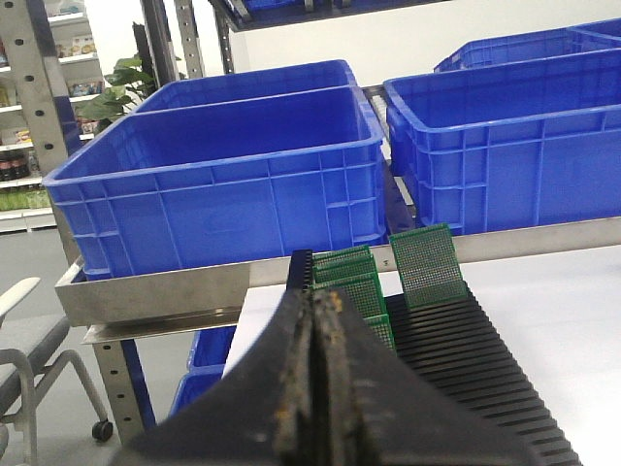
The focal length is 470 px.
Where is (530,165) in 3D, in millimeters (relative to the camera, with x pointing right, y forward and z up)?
(268, 587, 56)

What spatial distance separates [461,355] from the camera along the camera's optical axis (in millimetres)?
383

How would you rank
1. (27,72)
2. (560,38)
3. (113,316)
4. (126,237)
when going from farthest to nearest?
(560,38)
(27,72)
(113,316)
(126,237)

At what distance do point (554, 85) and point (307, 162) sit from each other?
52.5cm

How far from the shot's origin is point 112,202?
599mm

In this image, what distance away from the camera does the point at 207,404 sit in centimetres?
6.8

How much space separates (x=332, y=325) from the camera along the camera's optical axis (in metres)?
0.102

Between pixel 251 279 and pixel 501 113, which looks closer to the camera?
pixel 251 279

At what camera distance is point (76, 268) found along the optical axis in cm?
68.2

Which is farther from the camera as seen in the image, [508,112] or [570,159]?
[508,112]

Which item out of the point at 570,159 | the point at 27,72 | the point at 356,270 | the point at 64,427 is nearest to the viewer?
the point at 356,270

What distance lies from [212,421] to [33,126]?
0.879m

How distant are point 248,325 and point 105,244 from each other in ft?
0.760

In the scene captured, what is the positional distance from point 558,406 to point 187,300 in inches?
18.29

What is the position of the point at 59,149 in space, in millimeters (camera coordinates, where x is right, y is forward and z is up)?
(-428, 817, 105)

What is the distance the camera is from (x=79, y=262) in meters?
0.695

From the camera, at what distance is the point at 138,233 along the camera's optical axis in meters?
0.623

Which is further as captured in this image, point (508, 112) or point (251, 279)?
point (508, 112)

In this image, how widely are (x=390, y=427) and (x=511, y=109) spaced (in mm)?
889

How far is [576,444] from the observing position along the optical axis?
1.069 feet

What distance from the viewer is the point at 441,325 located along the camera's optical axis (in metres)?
0.431

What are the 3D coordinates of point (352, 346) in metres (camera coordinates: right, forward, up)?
(0.008, 0.090, -0.025)

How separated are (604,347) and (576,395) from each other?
74mm
